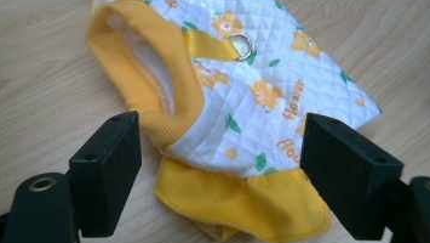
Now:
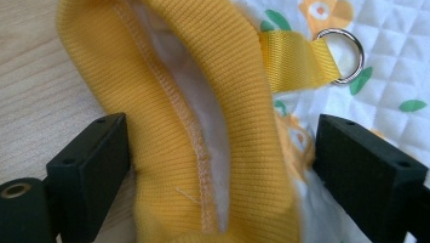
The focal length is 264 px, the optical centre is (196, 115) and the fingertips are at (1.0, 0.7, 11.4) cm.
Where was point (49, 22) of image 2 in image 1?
[77, 52]
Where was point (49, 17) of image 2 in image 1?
[77, 49]
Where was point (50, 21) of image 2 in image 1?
[77, 51]
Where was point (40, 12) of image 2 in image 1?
[72, 48]
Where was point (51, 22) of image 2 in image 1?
[78, 52]
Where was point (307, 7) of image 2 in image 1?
[218, 25]
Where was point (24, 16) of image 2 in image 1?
[64, 50]
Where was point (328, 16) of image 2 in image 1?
[231, 28]
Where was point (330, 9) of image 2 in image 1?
[231, 24]
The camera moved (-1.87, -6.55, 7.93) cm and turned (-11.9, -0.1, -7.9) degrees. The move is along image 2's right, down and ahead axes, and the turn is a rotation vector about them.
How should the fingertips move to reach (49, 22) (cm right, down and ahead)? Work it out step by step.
In image 1: (77, 52)
Lens distortion: small
Without the rotation = (77, 52) rotated by (11.9, 0.1, 7.9) degrees = (82, -27)
Disparity in y = -27 - 22 = -49 px
Pixels from centre = -27 - 115 = -142 px
Depth = (focal length · move down - pixels from centre · move ahead) / disparity = (264 · (-6.55) - (-142) · 7.93) / (-49) = (-1729.2 - (-1126.06)) / (-49) = -603.14 / (-49) = 12.3 cm
Right of the camera = (x - centre x) · depth / focal length = (49 - 196) · 12.3 / 264 = -6.8 cm
Down from the camera = (y - centre y) · depth / focal length = (22 - 115) · 12.3 / 264 = -4.3 cm
Offset = (right, down, depth) - fingertips = (-6.8, -4.3, 12.3) - (1.0, 0.7, 11.4) = (-7.8, -5.0, 0.9) cm
Would the fingertips close on that exact spot? no
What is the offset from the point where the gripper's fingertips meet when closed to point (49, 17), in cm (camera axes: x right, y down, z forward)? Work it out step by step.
In image 1: (77, 49)
Lens distortion: small
Without the rotation = (77, 49) rotated by (11.9, 0.1, 7.9) degrees = (82, -31)
Disparity in y = -31 - 17 = -48 px
Pixels from centre = -31 - 115 = -146 px
Depth = (focal length · move down - pixels from centre · move ahead) / disparity = (264 · (-6.55) - (-146) · 7.93) / (-48) = (-1729.2 - (-1157.78)) / (-48) = -571.42 / (-48) = 11.9 cm
Right of the camera = (x - centre x) · depth / focal length = (49 - 196) · 11.9 / 264 = -6.6 cm
Down from the camera = (y - centre y) · depth / focal length = (17 - 115) · 11.9 / 264 = -4.4 cm
Offset = (right, down, depth) - fingertips = (-6.6, -4.4, 11.9) - (1.0, 0.7, 11.4) = (-7.6, -5.1, 0.5) cm
Would the fingertips close on that exact spot? no
